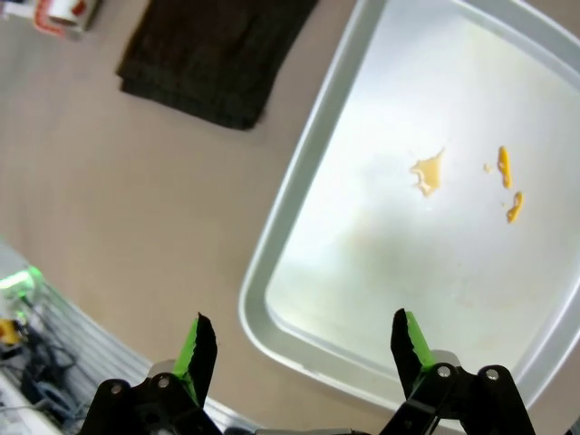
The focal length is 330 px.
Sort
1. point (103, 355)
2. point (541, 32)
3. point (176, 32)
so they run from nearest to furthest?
point (541, 32), point (176, 32), point (103, 355)

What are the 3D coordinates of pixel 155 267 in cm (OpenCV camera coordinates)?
(-13.5, 4.3, 31.3)

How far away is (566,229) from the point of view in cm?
21.4

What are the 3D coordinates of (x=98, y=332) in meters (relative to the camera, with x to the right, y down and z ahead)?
(-0.375, 0.211, 0.549)

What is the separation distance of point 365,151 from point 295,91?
75 millimetres

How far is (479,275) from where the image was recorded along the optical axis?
0.240 m

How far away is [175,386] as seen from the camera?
0.087 metres

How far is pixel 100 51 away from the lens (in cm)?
29.1

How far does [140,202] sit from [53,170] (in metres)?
0.151

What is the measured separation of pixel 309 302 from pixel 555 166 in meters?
0.245

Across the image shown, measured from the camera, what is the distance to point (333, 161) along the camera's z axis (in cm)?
25.3

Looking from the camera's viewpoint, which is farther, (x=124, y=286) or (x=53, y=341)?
(x=53, y=341)

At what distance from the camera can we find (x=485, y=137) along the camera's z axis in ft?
0.732

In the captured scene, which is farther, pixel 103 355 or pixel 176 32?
pixel 103 355

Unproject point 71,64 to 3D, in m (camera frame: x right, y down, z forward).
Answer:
(-0.264, -0.193, 0.304)

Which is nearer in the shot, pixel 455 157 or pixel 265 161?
pixel 455 157

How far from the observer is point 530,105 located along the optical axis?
0.208 m

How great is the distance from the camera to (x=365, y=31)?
8.64 inches

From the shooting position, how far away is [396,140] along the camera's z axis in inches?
9.45

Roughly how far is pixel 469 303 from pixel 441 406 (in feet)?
0.668

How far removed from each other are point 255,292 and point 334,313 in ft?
0.229

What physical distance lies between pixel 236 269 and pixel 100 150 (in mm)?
197

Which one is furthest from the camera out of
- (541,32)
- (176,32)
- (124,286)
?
(124,286)
